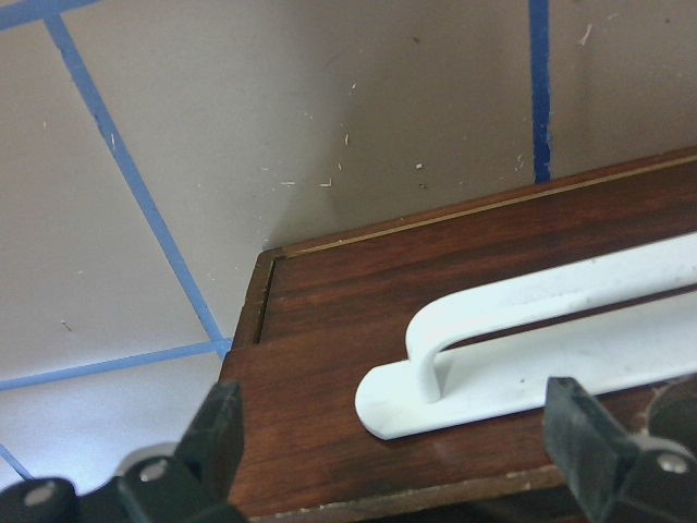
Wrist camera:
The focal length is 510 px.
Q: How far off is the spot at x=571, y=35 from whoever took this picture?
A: 261 millimetres
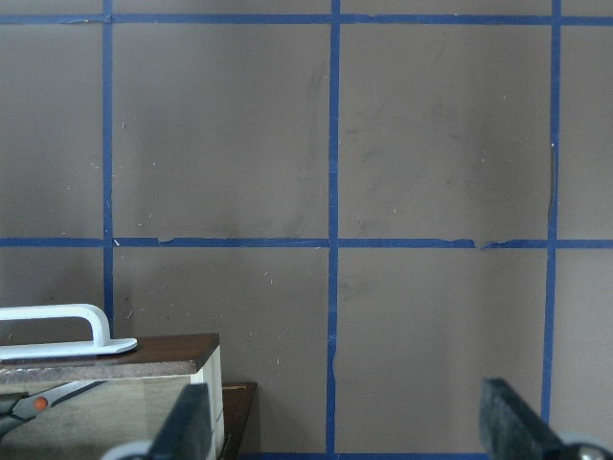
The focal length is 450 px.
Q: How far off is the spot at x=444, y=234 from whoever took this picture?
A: 483 millimetres
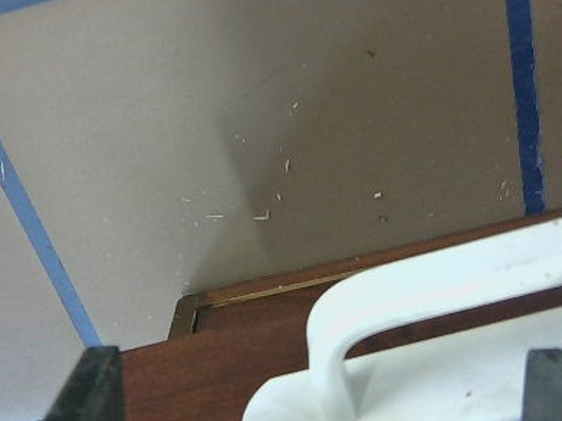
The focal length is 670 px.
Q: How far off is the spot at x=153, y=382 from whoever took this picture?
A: 244 millimetres
